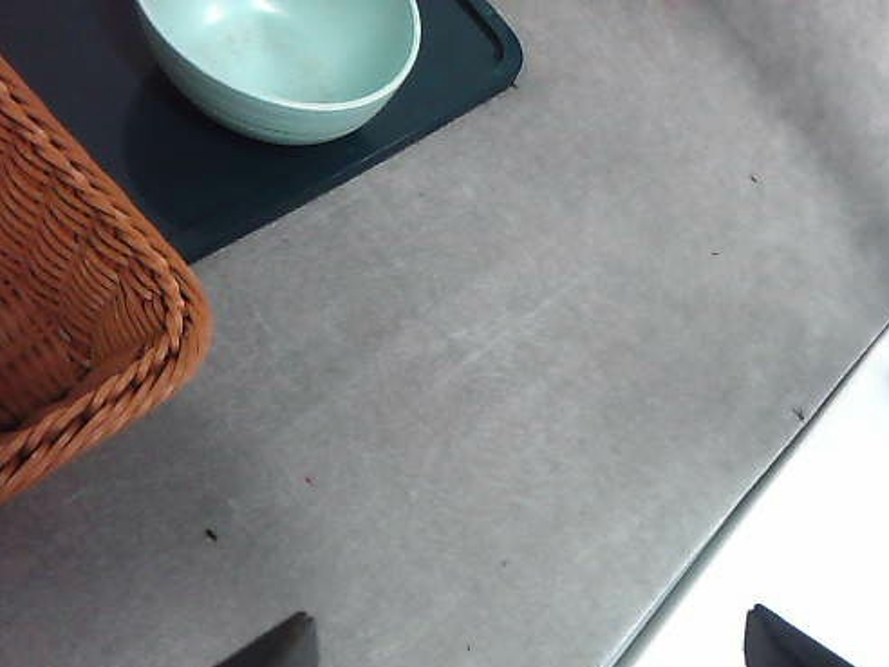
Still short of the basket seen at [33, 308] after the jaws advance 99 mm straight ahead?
yes
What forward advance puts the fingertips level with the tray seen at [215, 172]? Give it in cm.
28.2 cm
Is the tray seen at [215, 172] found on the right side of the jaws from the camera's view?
no
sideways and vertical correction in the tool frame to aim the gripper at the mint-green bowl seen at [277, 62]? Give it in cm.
left 12.7 cm, up 10.1 cm
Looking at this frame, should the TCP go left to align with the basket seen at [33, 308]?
yes
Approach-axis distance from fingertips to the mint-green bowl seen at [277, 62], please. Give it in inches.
13.3 in
